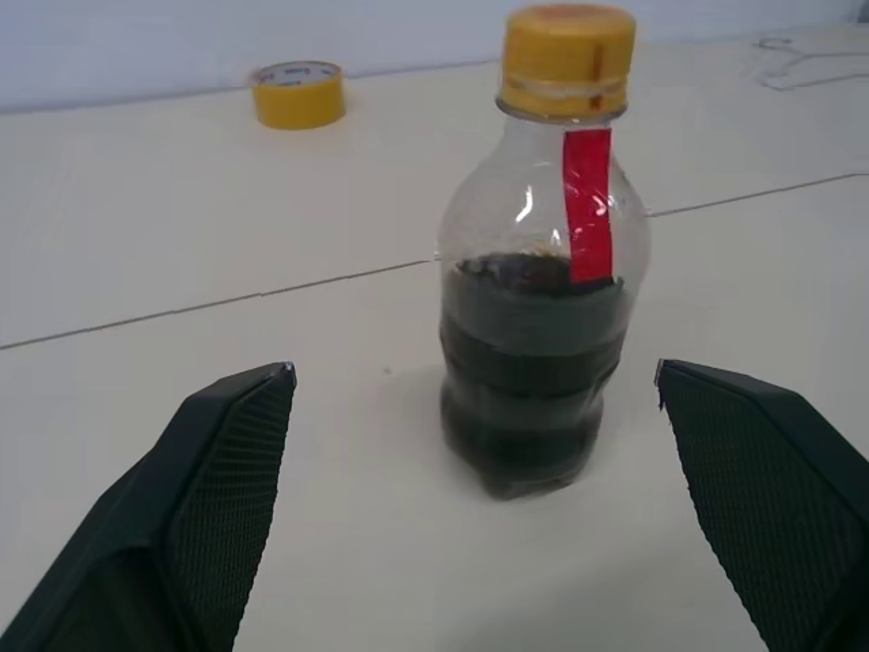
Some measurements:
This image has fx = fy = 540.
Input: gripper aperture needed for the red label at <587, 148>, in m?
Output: 0.011 m, roughly.
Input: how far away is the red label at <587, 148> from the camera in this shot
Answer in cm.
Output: Roughly 13.0 cm.
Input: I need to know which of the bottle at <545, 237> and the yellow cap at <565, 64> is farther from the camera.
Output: The bottle sits farther back.
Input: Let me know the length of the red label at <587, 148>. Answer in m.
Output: Best guess, 0.039 m.
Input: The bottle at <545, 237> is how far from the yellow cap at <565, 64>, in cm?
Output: Best guess: 4.3 cm.
